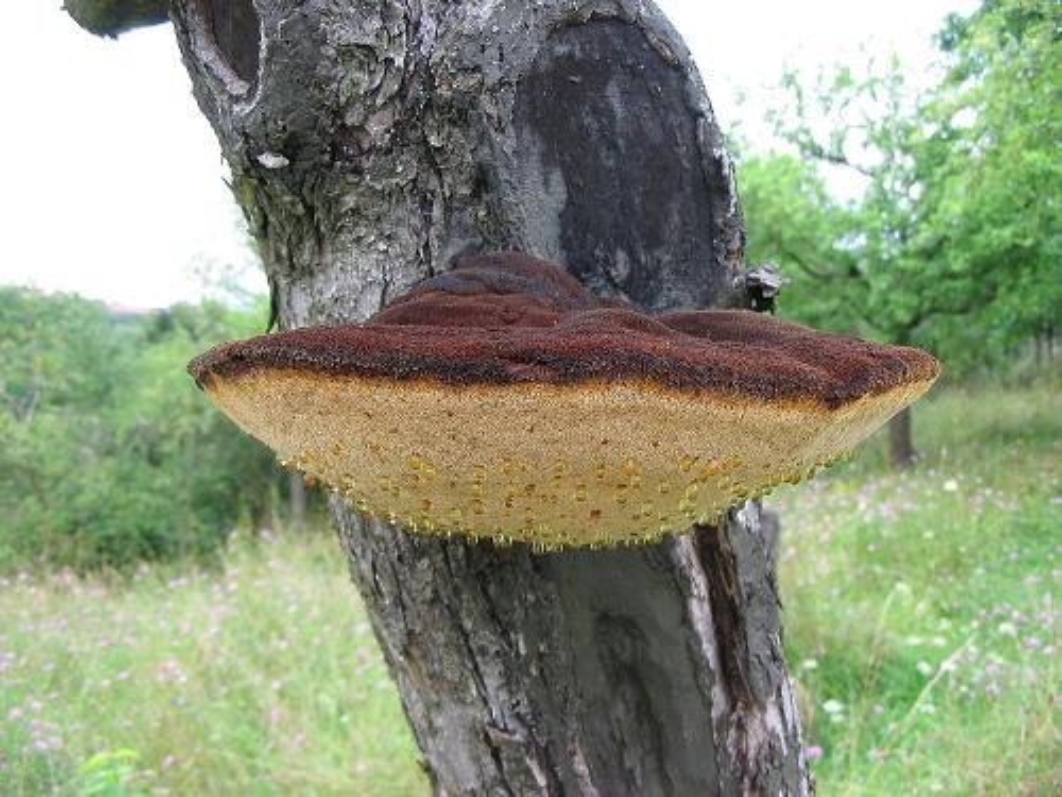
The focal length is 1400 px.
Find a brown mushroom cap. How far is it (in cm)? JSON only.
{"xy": [559, 407], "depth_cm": 47.7}
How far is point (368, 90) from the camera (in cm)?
67.7
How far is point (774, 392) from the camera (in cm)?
49.4
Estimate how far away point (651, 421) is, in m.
0.490
